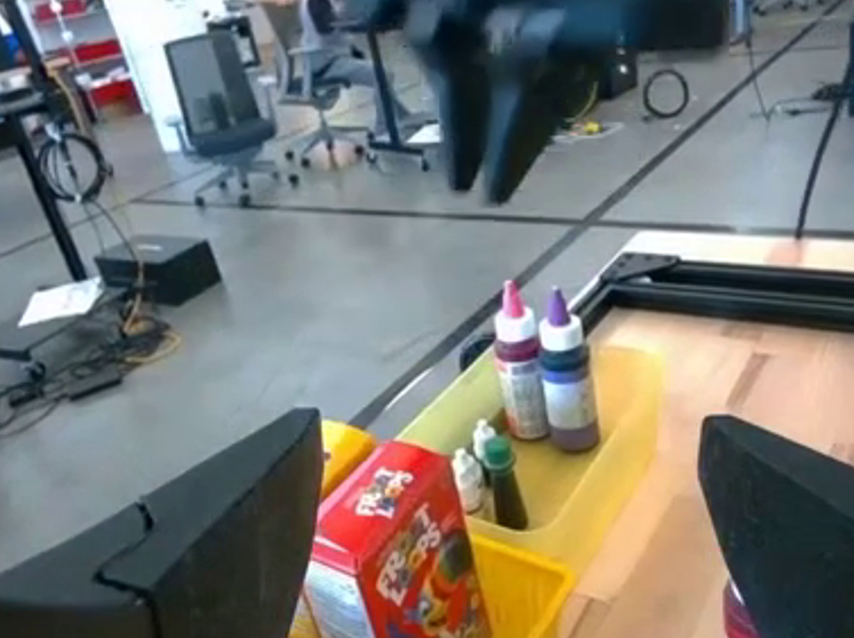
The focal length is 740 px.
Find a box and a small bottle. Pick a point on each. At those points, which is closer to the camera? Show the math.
Box: pixel (390, 587), depth ≈ 30.7 cm
Small bottle: pixel (567, 378), depth ≈ 48.6 cm
Comparison: 30.7 < 48.6
Closer: box
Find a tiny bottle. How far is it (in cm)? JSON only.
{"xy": [508, 496], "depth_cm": 44.4}
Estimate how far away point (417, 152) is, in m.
4.50
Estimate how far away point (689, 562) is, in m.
0.41
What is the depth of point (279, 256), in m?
3.57
